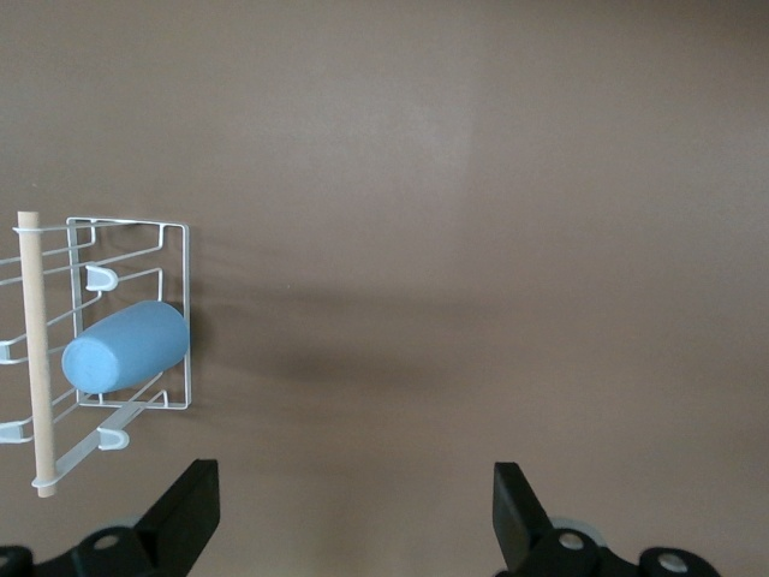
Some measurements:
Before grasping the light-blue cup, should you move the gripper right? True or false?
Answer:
False
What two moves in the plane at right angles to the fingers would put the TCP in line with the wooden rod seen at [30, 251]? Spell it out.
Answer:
Left: twenty-eight centimetres and up: eight centimetres
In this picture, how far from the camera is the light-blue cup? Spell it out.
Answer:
Forty-four centimetres
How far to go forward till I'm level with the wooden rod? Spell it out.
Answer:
Twenty-one centimetres
